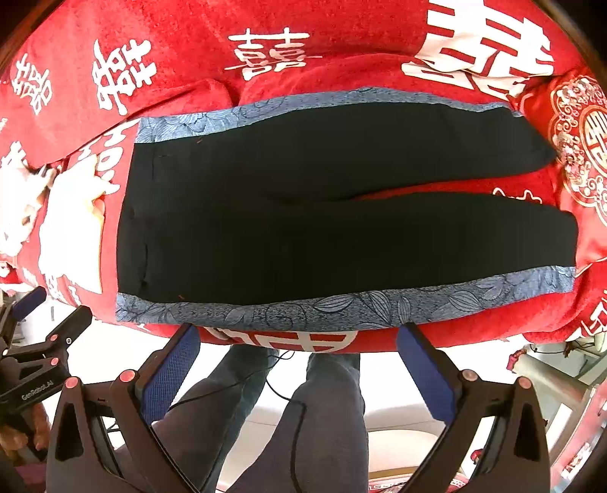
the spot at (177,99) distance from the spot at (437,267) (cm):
56
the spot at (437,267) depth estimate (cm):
24
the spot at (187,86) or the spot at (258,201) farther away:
spot at (187,86)
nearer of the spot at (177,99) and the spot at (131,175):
spot at (131,175)
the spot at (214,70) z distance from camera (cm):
33
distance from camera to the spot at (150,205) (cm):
31
